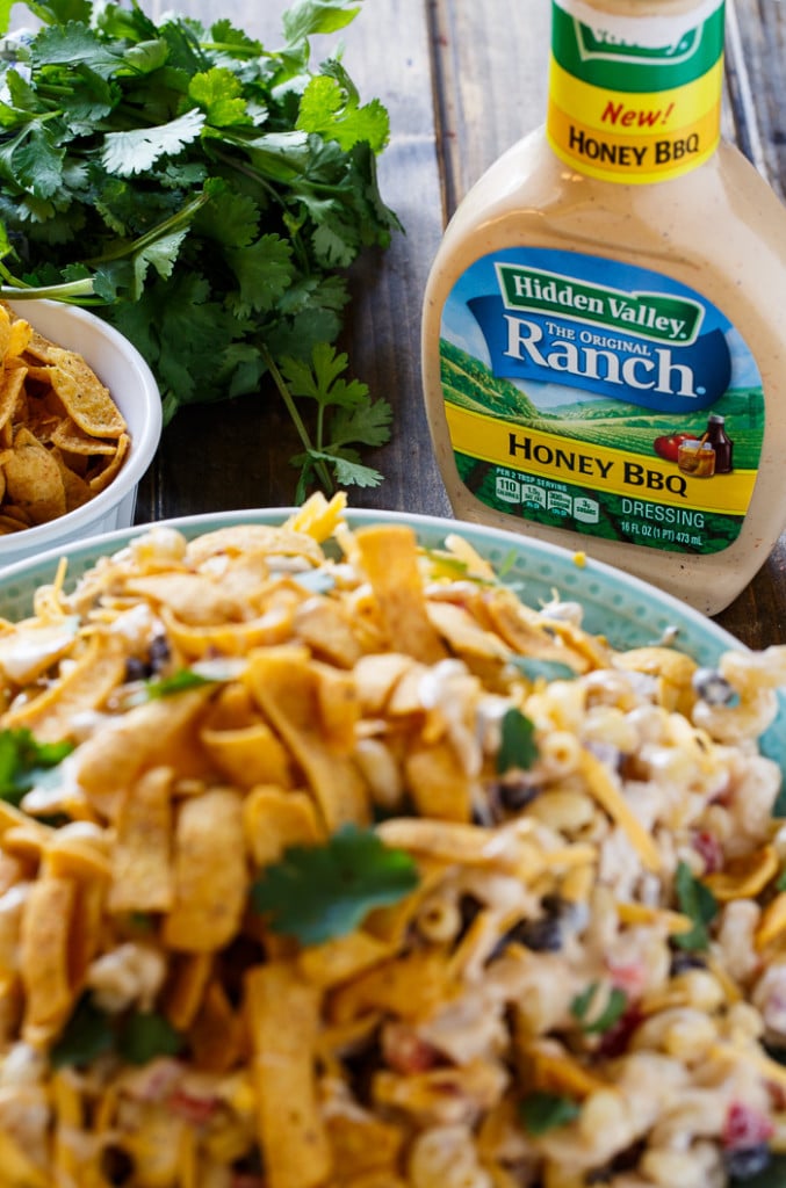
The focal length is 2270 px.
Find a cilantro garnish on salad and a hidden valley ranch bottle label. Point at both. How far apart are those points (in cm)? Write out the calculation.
Cilantro garnish on salad: at (332, 885), depth ~ 40.5 cm
Hidden valley ranch bottle label: at (599, 399), depth ~ 53.8 cm
Difference across the image ~ 11.5 cm
Depth difference = 53.8 - 40.5 = 13.3 cm
Total distance = sqrt(difference across the image**2 + depth difference**2) = sqrt(11.5**2 + 13.3**2) = 17.6 cm
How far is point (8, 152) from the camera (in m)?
0.574
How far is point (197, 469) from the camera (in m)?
0.597
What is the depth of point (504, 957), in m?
0.410
